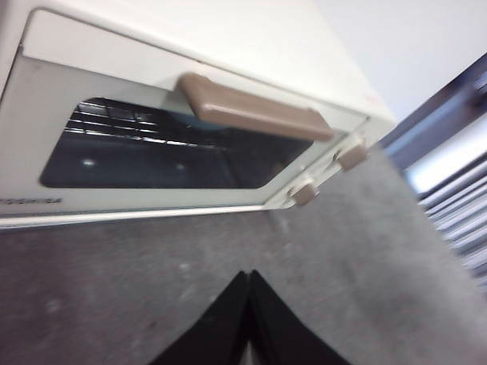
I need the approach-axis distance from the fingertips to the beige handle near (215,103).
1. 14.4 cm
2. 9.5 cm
2
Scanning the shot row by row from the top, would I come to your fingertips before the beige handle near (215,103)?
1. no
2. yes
1
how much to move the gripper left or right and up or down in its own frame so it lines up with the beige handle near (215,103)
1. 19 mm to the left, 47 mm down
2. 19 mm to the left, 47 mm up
2
